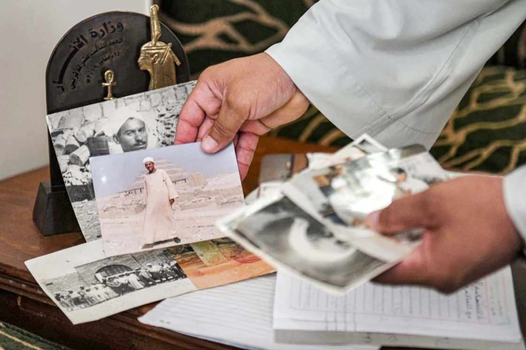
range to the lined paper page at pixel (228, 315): 75.0 centimetres
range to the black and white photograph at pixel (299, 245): 64.5 centimetres
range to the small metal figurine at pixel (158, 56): 86.8 centimetres
